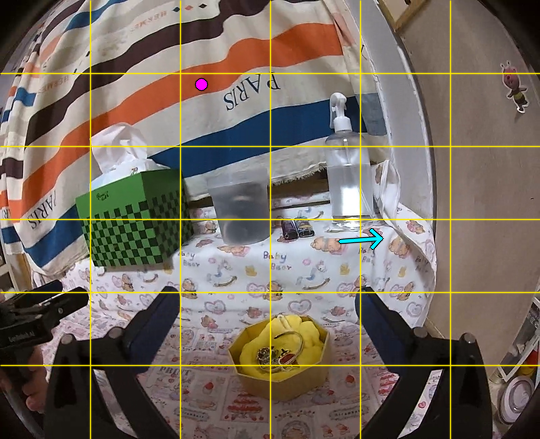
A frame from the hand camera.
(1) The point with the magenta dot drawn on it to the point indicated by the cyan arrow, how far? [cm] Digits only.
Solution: 38.6
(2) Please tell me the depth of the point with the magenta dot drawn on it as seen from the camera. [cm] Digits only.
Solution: 29.2
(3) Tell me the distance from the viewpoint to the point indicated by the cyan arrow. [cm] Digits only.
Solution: 25.4
